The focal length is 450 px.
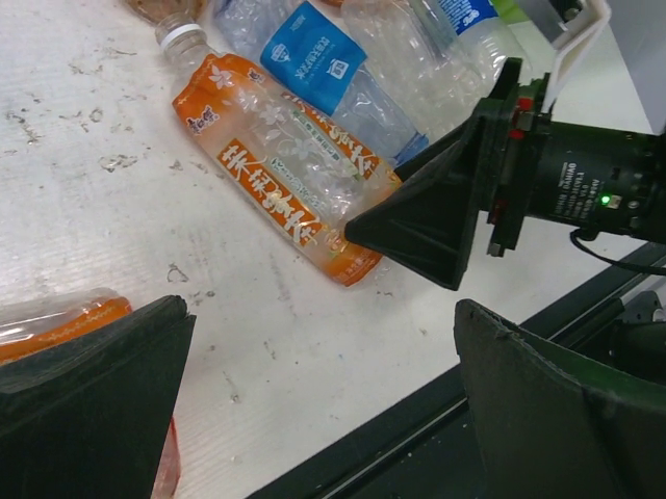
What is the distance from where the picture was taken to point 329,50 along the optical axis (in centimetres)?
33.3

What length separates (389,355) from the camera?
1.132 ft

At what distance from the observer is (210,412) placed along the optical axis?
0.279 m

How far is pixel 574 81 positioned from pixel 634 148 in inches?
14.24

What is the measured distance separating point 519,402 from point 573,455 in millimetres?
21

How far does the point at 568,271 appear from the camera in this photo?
0.460 meters

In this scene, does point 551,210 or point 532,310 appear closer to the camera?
point 551,210

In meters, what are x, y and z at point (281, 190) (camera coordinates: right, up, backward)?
(-0.034, 0.039, -0.297)

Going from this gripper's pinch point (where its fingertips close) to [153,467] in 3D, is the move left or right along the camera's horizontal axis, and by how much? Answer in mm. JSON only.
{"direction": "left", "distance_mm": 43}

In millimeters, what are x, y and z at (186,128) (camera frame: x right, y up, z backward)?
(-93, 77, -288)

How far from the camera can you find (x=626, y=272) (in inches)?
19.99

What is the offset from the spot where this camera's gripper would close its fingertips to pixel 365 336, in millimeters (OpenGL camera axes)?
(29, -47, -190)

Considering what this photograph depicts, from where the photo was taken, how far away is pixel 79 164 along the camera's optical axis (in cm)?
27.2

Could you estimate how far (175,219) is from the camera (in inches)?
11.49

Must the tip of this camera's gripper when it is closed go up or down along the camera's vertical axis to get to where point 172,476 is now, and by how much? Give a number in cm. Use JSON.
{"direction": "down", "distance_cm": 10.4}

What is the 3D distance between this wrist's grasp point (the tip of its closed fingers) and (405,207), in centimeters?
12.3

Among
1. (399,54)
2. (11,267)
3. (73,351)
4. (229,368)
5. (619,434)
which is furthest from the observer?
(399,54)

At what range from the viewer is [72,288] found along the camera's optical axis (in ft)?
0.846

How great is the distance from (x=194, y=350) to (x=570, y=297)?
37.3cm

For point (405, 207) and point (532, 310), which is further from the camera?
point (532, 310)

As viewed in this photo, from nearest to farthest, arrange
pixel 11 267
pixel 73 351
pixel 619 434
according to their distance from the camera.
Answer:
pixel 619 434, pixel 73 351, pixel 11 267

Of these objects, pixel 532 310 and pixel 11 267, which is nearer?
pixel 11 267

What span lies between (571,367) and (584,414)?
0.74 inches

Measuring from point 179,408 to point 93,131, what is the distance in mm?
179

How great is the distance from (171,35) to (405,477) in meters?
0.343

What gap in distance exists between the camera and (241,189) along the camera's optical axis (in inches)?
11.80

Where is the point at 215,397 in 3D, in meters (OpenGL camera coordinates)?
(-0.074, -0.093, -0.282)
